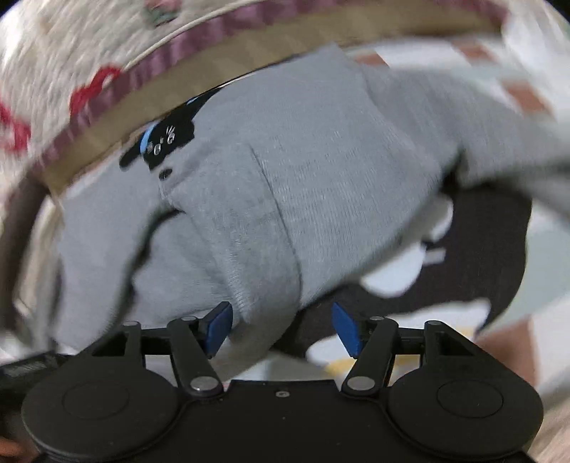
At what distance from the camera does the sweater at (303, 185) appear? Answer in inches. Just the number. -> 8.7
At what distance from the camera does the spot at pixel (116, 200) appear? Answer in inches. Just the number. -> 13.3
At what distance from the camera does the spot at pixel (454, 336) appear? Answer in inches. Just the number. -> 2.9
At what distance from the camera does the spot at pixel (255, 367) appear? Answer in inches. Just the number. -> 7.6
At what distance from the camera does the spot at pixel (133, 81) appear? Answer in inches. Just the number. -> 14.5
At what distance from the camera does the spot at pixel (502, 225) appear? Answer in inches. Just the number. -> 6.5
